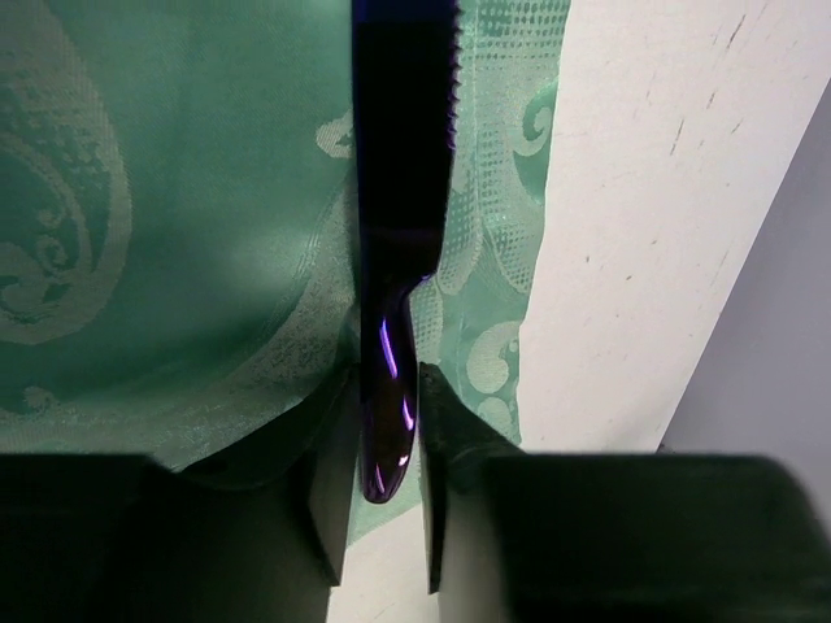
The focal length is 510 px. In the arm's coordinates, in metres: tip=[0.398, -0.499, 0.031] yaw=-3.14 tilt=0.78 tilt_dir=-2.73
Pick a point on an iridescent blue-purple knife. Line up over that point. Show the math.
Iridescent blue-purple knife: at (405, 51)
Where the gripper would land: (387, 373)
Error right in the image ≈ 0.001 m
Error up in the image ≈ 0.085 m
Image right, in the arm's axes = (cos(yaw), sin(yaw)) = (cos(-3.14), sin(-3.14)) = (-1.000, -0.002)
Image up, in the arm's axes = (-sin(yaw), cos(yaw)) = (0.002, -1.000)
Move = error right · image right + error up · image up = 0.001 · (-1.000, -0.002) + 0.085 · (0.002, -1.000) = (-0.001, -0.085) m
New position = tip + move = (0.398, -0.499) + (-0.001, -0.085) = (0.397, -0.584) m
Distance to move = √((-0.001)² + (-0.085)²) = 0.085 m
Lined up already (within 0.02 m)? 0.085 ≥ 0.02, so no
